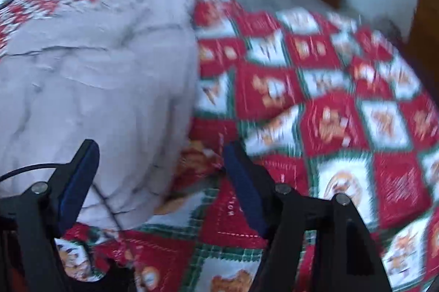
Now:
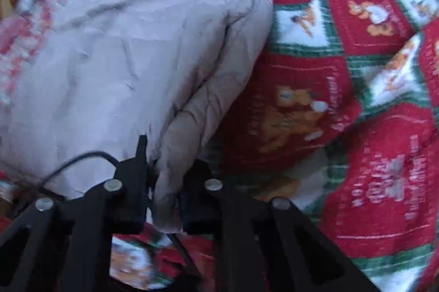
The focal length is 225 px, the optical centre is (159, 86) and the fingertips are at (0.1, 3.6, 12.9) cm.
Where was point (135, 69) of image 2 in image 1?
[83, 109]
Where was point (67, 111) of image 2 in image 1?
[23, 135]
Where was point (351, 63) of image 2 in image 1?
[241, 124]
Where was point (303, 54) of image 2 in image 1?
[205, 116]
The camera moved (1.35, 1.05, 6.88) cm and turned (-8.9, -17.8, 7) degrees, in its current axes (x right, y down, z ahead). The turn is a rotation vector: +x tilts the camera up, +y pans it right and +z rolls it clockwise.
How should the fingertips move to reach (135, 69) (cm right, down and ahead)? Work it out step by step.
Same point in image 1: (83, 109)
Lens distortion: too large to triangulate
Estimated depth ≈ 20.9 cm
Right of the camera = (x - centre x) * depth / focal length = (135 - 159) * 20.9 / 225 = -2.2 cm
Down from the camera = (y - centre y) * depth / focal length = (69 - 86) * 20.9 / 225 = -1.6 cm
Offset = (right, down, depth) - fingertips = (-2.2, -1.6, 20.9) - (0.1, 3.6, 12.9) = (-2.3, -5.2, 8.0) cm
Is that point where the fingertips would close? no
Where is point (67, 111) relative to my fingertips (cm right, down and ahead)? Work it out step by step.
Same point in image 1: (23, 135)
Lens distortion: too large to triangulate
Estimated depth ≈ 23.7 cm
Right of the camera ≈ -10.3 cm
Down from the camera ≈ 2.9 cm
Offset = (right, down, depth) - fingertips = (-10.3, 2.9, 23.7) - (0.1, 3.6, 12.9) = (-10.4, -0.7, 10.8) cm
Is that point where the fingertips would close? no
